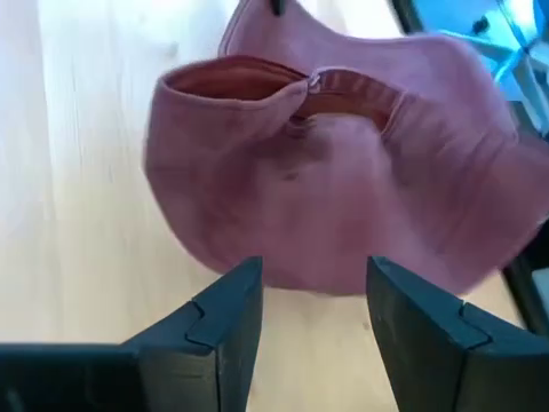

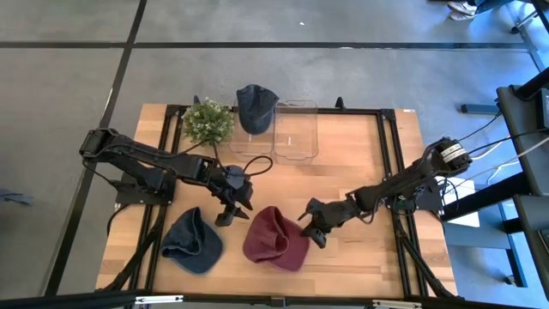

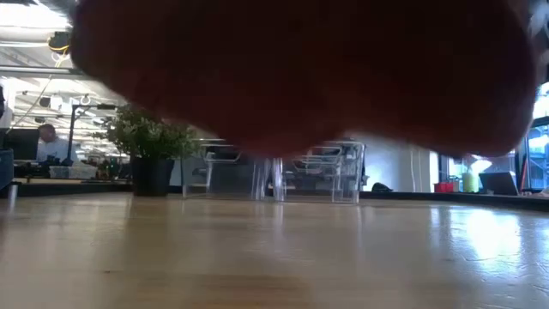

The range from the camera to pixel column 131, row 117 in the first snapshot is 27 centimetres.
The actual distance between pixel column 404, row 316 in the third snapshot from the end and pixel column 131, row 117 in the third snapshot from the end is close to 25 centimetres.
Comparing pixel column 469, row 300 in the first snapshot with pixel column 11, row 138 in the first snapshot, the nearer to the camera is pixel column 11, row 138 in the first snapshot.
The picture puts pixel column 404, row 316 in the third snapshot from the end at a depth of 8 centimetres.
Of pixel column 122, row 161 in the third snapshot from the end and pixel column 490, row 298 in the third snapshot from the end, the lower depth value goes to pixel column 122, row 161 in the third snapshot from the end.
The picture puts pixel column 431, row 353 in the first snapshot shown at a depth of 7 centimetres.
